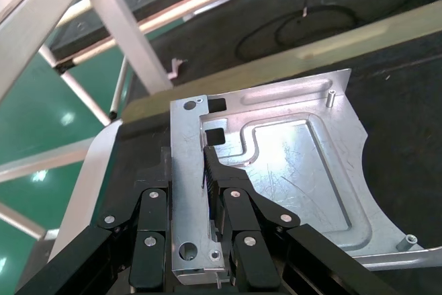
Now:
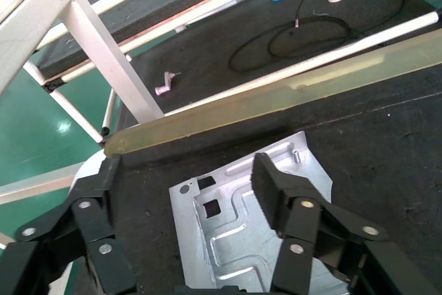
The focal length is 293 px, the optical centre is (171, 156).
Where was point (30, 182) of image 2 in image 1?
[43, 157]
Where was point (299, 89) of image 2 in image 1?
[306, 58]
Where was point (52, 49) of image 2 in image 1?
[63, 32]
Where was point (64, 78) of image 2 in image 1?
[75, 60]
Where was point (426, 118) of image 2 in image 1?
[422, 78]
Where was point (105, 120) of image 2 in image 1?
[113, 104]
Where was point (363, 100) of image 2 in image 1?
[365, 65]
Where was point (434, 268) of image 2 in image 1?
[420, 198]
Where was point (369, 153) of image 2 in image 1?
[368, 110]
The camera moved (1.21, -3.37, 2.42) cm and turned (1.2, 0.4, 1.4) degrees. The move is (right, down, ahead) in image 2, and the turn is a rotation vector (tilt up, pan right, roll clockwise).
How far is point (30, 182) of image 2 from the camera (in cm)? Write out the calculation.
In image 1: (43, 157)
Lens distortion: small
Corrected for the turn = (43, 157) rotated by (-1.2, -0.4, -1.4) degrees = (41, 166)
Disparity in y = 166 - 182 = -16 px
Pixels from centre = 166 - 156 = 10 px
Depth = (focal length × move down - pixels from centre × move ahead) / disparity = (293 × (-3.37) - 10 × 2.42) / (-16) = (-987.41 - 24.2) / (-16) = -1011.61 / (-16) = 63.2 cm
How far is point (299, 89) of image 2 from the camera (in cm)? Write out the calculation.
In image 1: (306, 58)
Lens distortion: small
Corrected for the turn = (306, 58) rotated by (-1.2, -0.4, -1.4) degrees = (300, 62)
Disparity in y = 62 - 89 = -27 px
Pixels from centre = 62 - 156 = -94 px
Depth = (focal length × move down - pixels from centre × move ahead) / disparity = (293 × (-3.37) - (-94) × 2.42) / (-27) = (-987.41 - (-227.48)) / (-27) = -759.93 / (-27) = 28.1 cm
